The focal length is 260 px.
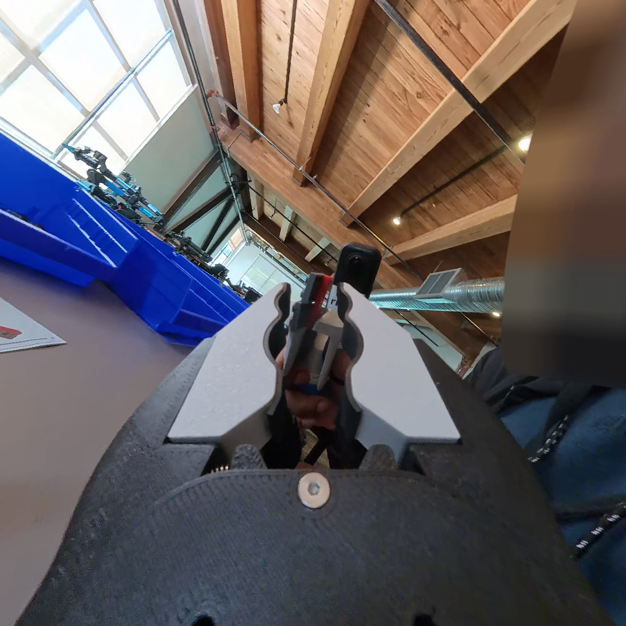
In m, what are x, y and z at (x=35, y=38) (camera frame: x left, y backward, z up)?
(2.272, -2.147, 2.246)

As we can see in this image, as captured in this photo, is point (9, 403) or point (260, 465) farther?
point (9, 403)

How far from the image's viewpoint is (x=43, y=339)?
231 millimetres

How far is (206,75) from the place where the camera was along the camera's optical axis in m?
3.777

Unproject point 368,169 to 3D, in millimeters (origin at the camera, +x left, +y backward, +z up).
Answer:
(-832, -3907, 2132)

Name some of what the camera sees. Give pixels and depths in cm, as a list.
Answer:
- printed sheet (20, 335): 21.8 cm
- assembly (313, 294): 14.3 cm

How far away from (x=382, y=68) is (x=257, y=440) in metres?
3.562

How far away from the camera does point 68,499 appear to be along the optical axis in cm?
14.0

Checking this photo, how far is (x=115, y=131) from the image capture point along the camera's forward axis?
10.775 feet

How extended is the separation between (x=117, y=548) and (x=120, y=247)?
465 millimetres

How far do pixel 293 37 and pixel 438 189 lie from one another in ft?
7.828

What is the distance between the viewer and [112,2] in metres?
2.422

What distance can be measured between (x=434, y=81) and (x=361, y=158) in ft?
4.911

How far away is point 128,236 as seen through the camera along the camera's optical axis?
410mm

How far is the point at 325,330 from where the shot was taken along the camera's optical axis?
0.521 feet

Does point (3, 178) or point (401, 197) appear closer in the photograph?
point (3, 178)

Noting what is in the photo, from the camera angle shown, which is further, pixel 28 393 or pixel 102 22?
pixel 102 22

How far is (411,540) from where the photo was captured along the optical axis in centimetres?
4.4
